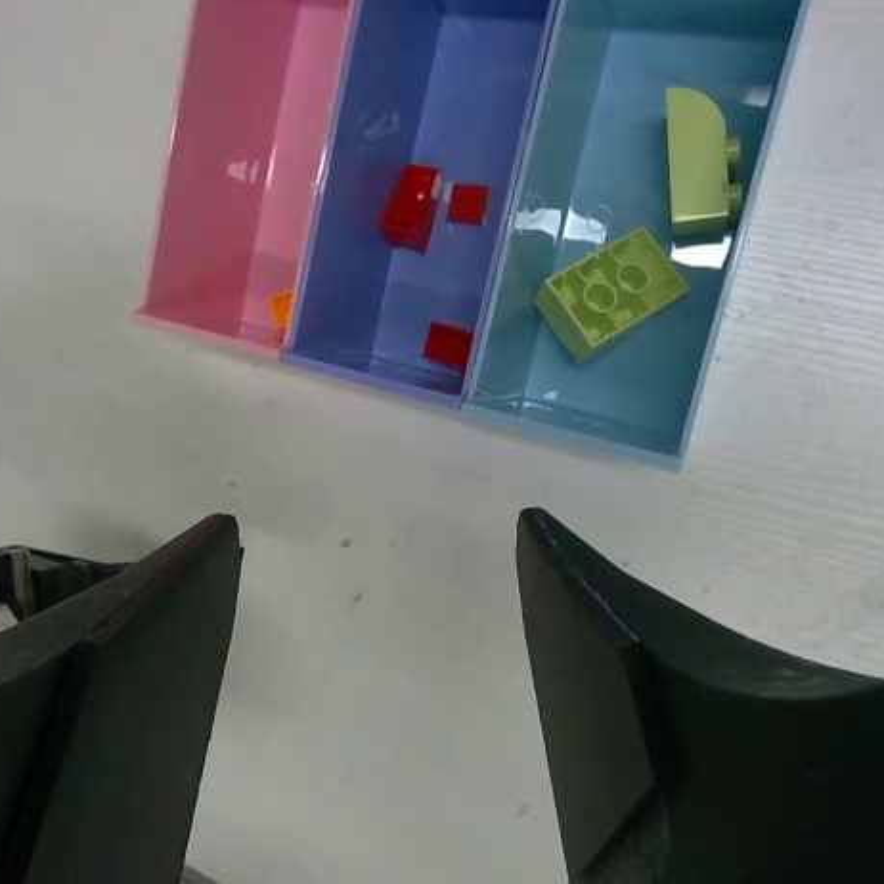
If the camera turned away from the light cyan bin at x=726, y=43 by mistake, from which edge of the view would the light cyan bin at x=726, y=43 leave, left or right?
right
If the robot shifts sideways to the camera's right, does it go away from or toward the light cyan bin at x=726, y=43?
toward
